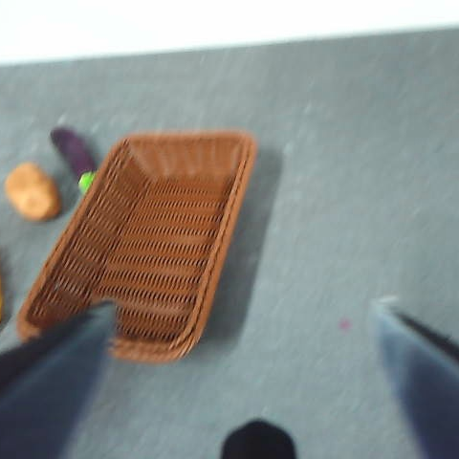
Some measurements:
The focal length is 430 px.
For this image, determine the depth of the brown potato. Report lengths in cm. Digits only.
54.2
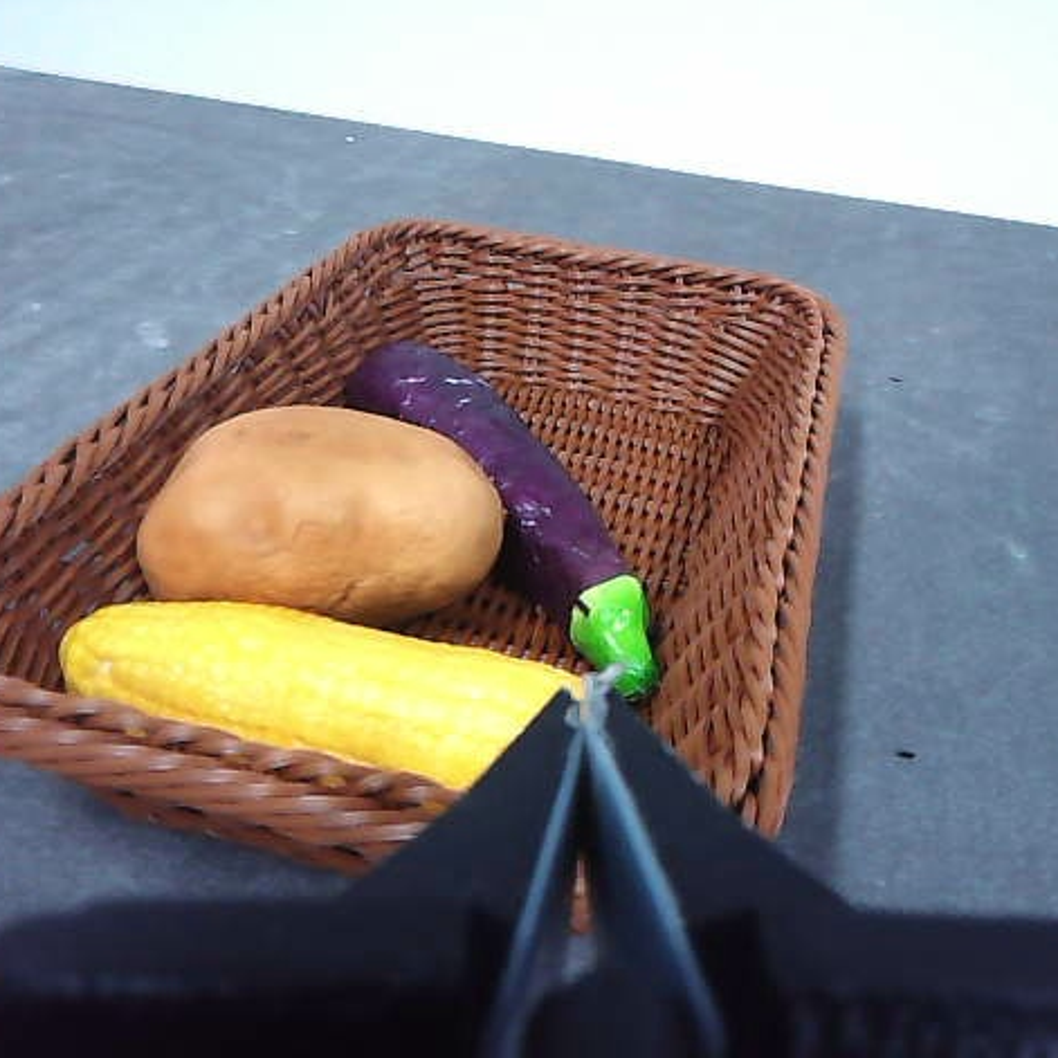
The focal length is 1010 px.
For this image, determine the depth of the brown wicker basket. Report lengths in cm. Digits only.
40.1
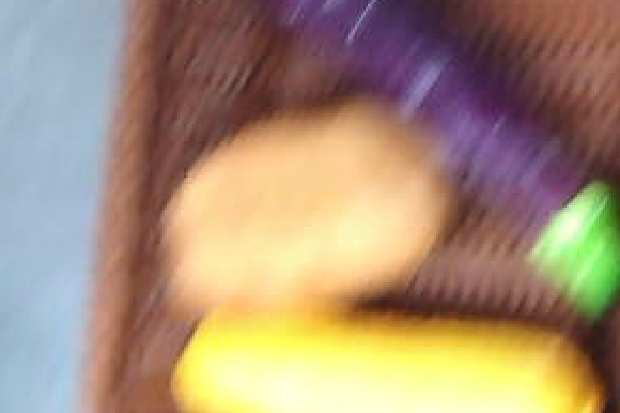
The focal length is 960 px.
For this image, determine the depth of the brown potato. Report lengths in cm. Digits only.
27.8
